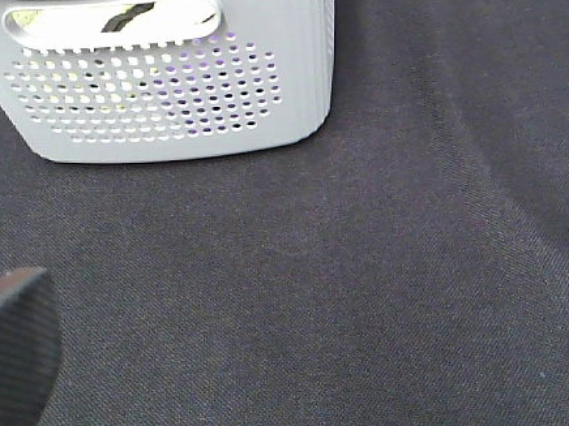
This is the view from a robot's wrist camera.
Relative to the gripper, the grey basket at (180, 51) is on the left.
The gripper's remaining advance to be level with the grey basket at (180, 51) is 27.0 cm.
